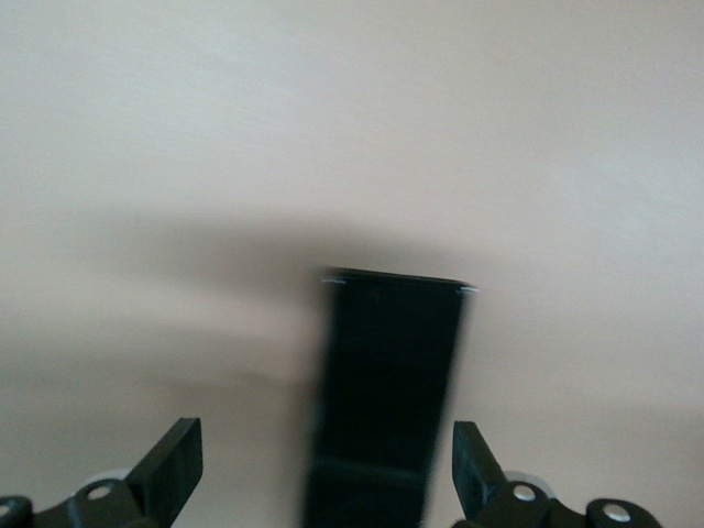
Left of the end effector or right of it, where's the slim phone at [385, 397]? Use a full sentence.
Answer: To center on the slim phone at [385, 397], the arm must translate right.
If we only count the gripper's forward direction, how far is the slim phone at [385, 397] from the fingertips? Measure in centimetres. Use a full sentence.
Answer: In the gripper's forward direction, the gap from the tips to the slim phone at [385, 397] measures 3.5 cm.
